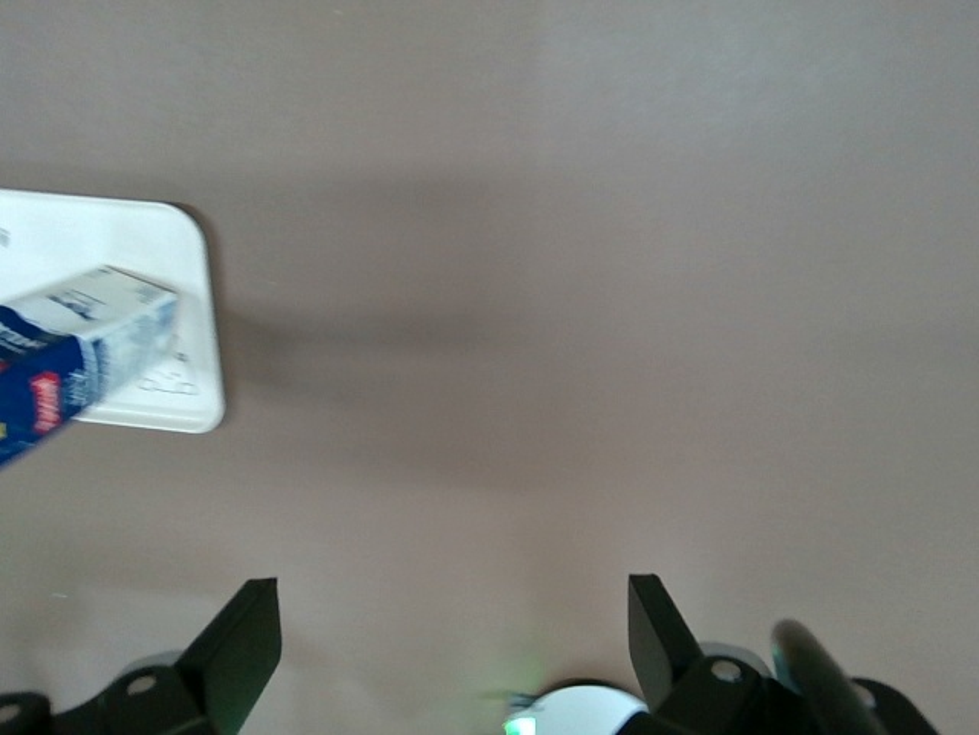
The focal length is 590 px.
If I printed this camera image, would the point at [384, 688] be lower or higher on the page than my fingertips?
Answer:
In the camera image, the point at [384, 688] appears lower than the fingertips.
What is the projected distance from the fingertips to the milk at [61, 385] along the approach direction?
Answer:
In the gripper's forward direction, the gap from the tips to the milk at [61, 385] measures 26 cm.
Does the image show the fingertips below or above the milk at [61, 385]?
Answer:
In the image, the fingertips are below the milk at [61, 385].
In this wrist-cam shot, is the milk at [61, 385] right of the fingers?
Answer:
no
